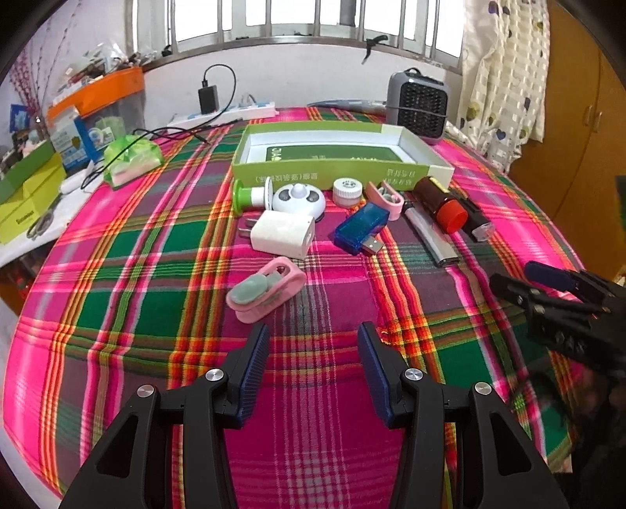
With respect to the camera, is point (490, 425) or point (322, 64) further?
point (322, 64)

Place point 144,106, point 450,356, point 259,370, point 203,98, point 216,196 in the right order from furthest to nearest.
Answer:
point 144,106 > point 203,98 > point 216,196 > point 450,356 > point 259,370

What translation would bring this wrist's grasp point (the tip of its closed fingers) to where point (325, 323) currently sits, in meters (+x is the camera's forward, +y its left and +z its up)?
(0.008, -0.008, 0.001)

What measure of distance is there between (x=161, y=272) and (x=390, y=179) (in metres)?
0.229

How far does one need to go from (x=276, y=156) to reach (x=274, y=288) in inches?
8.65

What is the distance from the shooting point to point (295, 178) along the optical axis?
0.218m

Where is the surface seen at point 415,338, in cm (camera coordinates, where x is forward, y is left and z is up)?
(13.2, -6.2, -4.4)

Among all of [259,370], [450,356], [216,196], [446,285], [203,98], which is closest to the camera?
[259,370]

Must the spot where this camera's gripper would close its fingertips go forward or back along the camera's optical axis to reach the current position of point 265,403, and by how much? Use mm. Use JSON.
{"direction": "back", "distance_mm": 24}

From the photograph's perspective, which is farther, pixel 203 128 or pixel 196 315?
pixel 203 128

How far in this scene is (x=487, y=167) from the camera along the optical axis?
0.341 metres

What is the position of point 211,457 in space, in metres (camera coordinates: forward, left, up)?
(0.042, 0.025, -0.047)

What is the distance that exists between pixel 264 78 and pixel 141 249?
629 millimetres

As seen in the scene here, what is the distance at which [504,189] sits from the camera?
0.285 m

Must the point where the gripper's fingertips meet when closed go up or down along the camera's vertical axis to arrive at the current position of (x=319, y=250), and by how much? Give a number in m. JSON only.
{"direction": "up", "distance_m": 0.047}

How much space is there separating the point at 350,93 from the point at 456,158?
452mm

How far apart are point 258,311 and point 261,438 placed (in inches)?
2.82

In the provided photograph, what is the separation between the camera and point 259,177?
211 mm

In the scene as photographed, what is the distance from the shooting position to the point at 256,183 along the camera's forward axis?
8.50 inches

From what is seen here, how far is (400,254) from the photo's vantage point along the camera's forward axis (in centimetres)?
17.9

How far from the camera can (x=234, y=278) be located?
15.9 centimetres

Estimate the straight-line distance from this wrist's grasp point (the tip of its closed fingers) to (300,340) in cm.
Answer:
1.0

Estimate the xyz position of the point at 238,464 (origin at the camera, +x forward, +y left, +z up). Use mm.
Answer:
(83, 36, -96)

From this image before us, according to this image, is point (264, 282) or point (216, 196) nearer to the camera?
point (264, 282)

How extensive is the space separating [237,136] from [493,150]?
3.249ft

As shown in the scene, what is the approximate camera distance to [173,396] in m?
0.065

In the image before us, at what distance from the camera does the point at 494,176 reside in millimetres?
317
